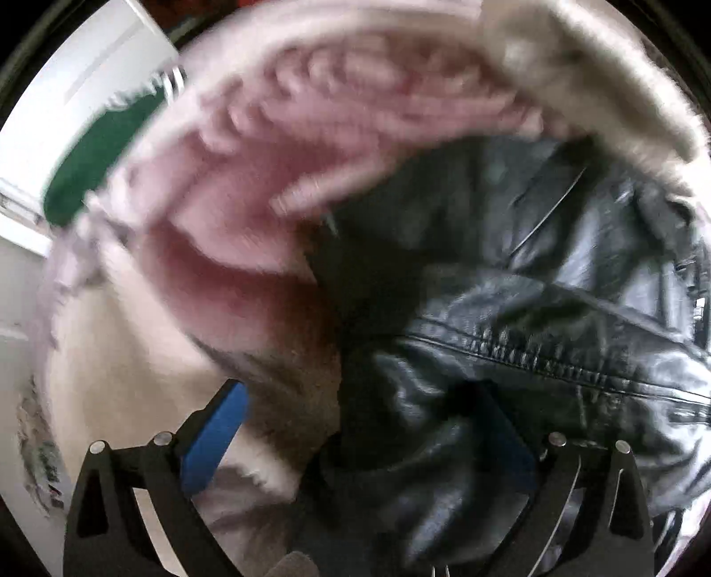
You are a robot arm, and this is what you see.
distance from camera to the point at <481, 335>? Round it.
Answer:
Roughly 10 centimeters
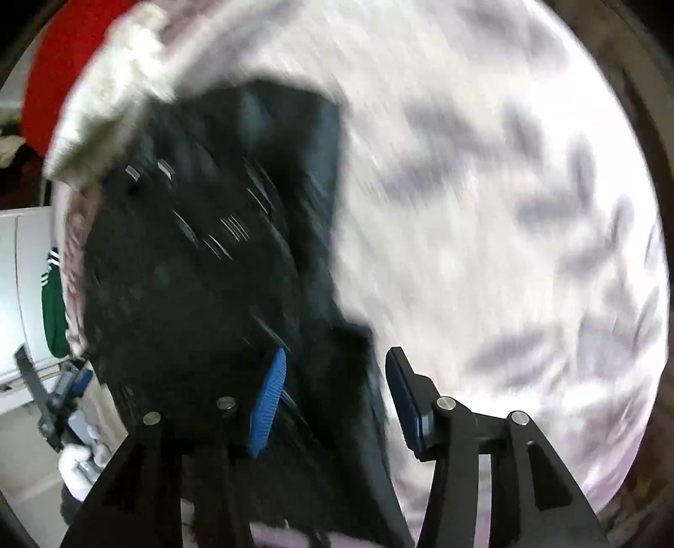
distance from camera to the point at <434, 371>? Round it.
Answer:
Roughly 28 centimeters
